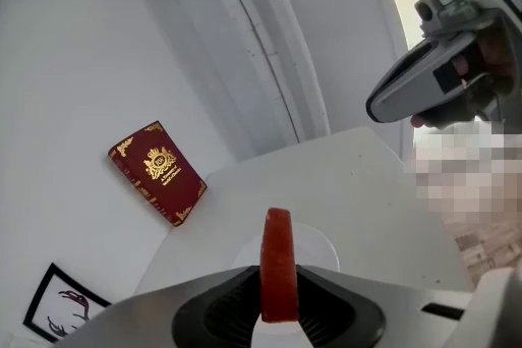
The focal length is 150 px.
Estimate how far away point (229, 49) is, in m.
0.710
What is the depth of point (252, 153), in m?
1.031
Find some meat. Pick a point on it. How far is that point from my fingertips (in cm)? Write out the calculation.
Where the fingertips would meet: at (282, 257), depth ≈ 11.0 cm
Meat: at (277, 262), depth ≈ 8.6 cm
Forward = object depth - fingertip depth = 8.6 - 11.0 = -2.4 cm
Right of the fingertips ≈ -0.5 cm
Down from the fingertips ≈ -0.8 cm
Distance = √(forward² + right² + down²) = √((-2.4)² + (-0.5)² + (-0.8)²) = 2.6 cm
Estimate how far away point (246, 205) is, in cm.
35.2
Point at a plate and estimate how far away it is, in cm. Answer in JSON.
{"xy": [322, 248], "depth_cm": 19.0}
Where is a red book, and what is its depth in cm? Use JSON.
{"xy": [157, 172], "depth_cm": 36.5}
